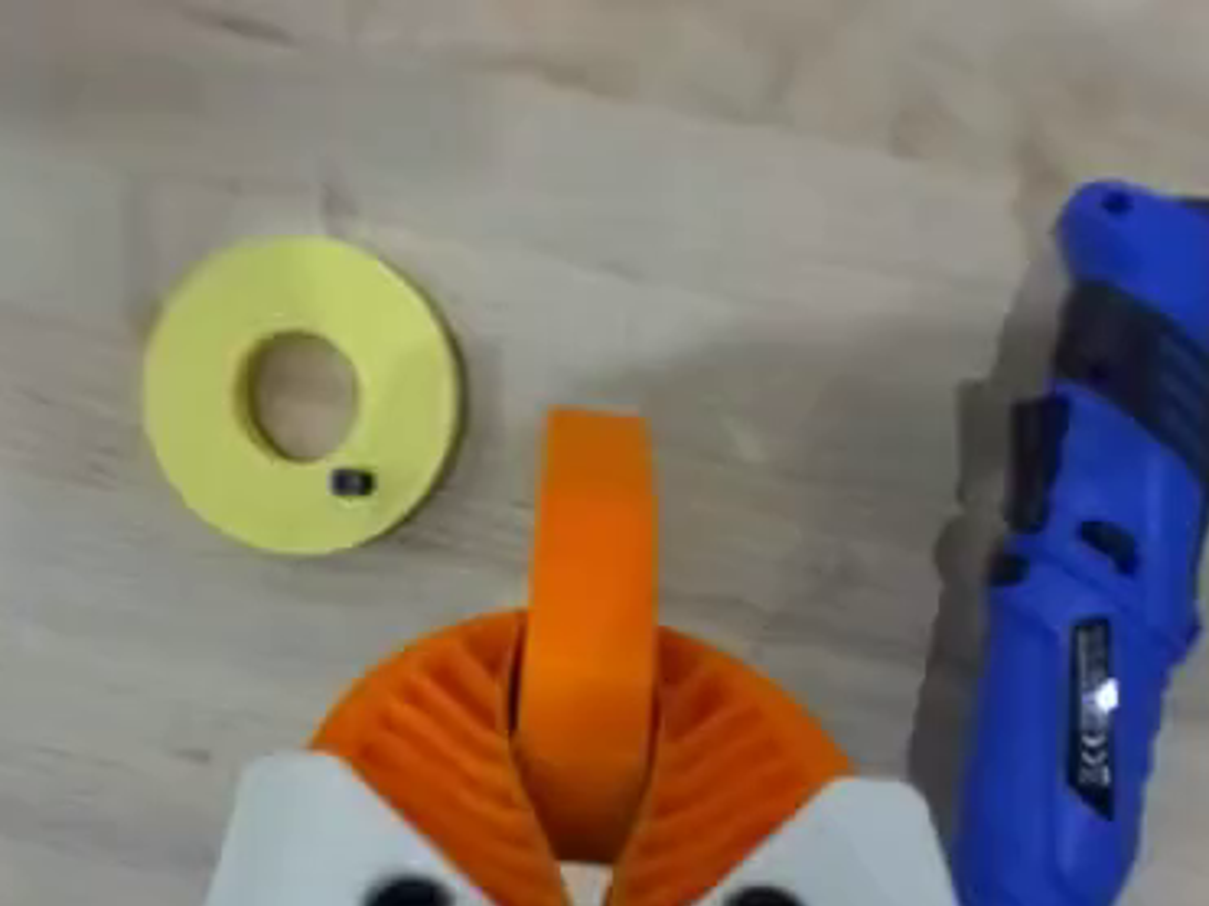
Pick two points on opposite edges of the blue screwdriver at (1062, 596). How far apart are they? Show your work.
Physical size ≈ 5.3 cm
Opposite edges: (989, 585), (1199, 619)
Size in the image = √((1199 − 989)² + (619 − 585)²) = 213 px
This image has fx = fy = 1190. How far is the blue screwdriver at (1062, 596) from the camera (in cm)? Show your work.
Distance = focal length × physical size ÷ size in the image = 1190 × 5.3 ÷ 213 = 29.6 cm
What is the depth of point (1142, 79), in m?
0.325
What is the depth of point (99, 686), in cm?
36.8
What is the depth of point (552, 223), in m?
0.341
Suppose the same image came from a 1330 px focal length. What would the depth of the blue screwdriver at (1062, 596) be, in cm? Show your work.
Distance = focal length × physical size ÷ size in the image = 1330 × 5.3 ÷ 213 = 33.1 cm
